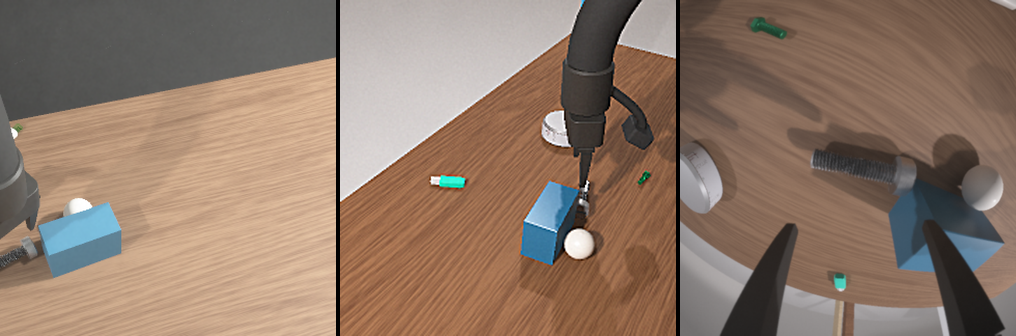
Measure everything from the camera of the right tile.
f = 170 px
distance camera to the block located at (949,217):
10.2 centimetres
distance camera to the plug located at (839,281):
22.1 centimetres
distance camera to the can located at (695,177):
12.2 centimetres
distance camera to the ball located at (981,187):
10.5 centimetres
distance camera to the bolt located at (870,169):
12.0 centimetres
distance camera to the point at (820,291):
27.5 centimetres
